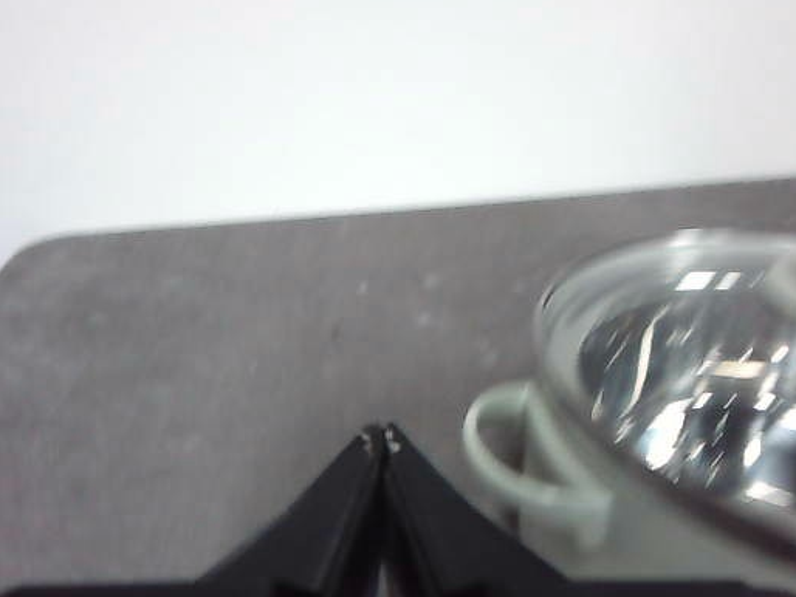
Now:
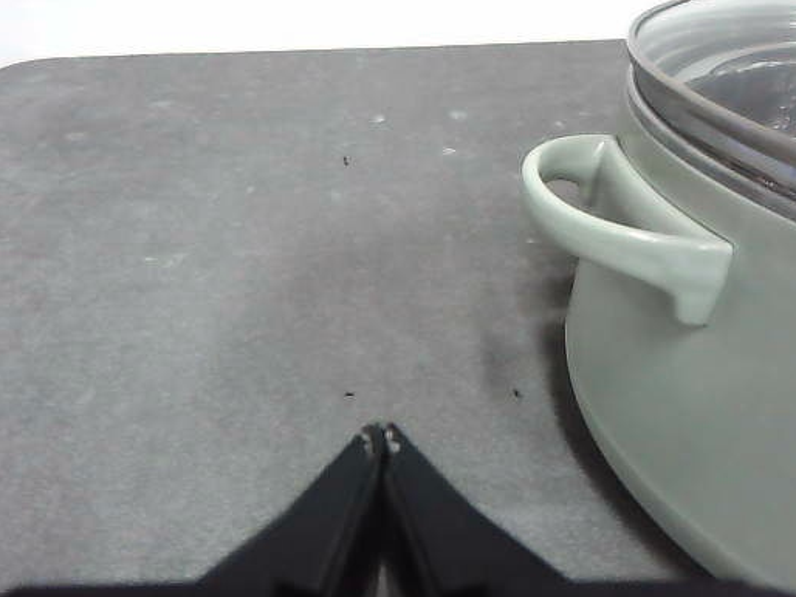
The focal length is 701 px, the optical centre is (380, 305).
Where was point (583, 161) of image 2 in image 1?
[511, 409]
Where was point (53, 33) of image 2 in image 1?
[74, 213]
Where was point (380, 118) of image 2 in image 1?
[363, 288]
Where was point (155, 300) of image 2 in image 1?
[177, 486]
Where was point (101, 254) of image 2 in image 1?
[128, 441]
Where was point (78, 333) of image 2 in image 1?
[113, 522]
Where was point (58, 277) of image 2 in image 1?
[93, 466]
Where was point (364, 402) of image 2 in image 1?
hidden
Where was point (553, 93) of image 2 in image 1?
[513, 256]
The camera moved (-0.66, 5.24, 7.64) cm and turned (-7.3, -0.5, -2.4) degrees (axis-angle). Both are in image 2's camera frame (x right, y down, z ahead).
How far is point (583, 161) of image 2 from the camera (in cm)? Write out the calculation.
Same point in image 1: (511, 409)
Lens distortion: small
Corrected for the turn = (511, 409) rotated by (7.3, 0.5, 2.4) degrees = (513, 325)
Shift in y = 325 - 161 = 164 px
Pixels from centre = 325 - 305 = 20 px
Depth = (focal length × move down - pixels from centre × move ahead) / shift = (701 × 5.24 - 20 × 7.64) / 164 = (3673.24 - 152.8) / 164 = 3520.44 / 164 = 21.5 cm
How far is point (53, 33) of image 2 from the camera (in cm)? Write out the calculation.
Same point in image 1: (74, 213)
Lens distortion: small
Corrected for the turn = (74, 213) rotated by (7.3, 0.5, 2.4) degrees = (79, 108)
Shift in y = 108 - 33 = 75 px
Pixels from centre = 108 - 305 = -197 px
Depth = (focal length × move down - pixels from centre × move ahead) / shift = (701 × 5.24 - (-197) × 7.64) / 75 = (3673.24 - (-1505.08)) / 75 = 5178.32 / 75 = 69.0 cm
